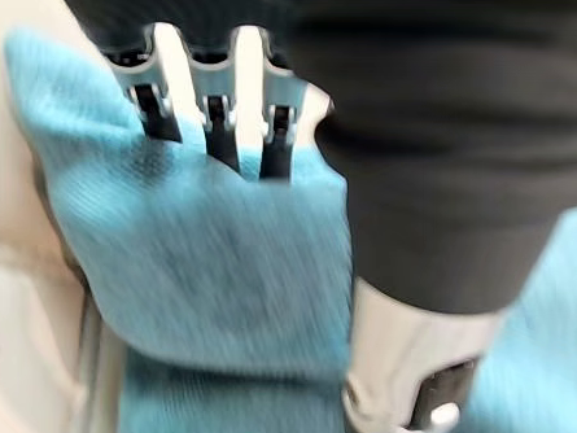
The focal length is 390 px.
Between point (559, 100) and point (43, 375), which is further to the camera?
point (43, 375)

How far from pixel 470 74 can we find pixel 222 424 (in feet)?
0.342

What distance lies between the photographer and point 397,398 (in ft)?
0.259

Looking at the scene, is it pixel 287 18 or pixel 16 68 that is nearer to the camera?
pixel 287 18

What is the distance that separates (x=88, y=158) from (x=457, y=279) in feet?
0.341

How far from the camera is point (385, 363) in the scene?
76 mm

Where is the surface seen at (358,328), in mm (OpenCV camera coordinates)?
(14, 22, 80)

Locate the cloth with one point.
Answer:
(205, 263)

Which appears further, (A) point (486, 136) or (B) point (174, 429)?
(B) point (174, 429)

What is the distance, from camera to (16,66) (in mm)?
115

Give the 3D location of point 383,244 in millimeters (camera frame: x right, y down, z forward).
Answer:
(15, 5, 66)

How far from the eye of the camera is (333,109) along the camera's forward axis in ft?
0.202

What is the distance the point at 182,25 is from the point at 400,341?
72 millimetres

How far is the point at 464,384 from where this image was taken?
0.256ft

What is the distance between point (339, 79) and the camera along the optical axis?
0.056m

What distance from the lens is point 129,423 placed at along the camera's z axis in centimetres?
11.6

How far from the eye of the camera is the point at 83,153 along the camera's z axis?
115mm

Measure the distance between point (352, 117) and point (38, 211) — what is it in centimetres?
10.2
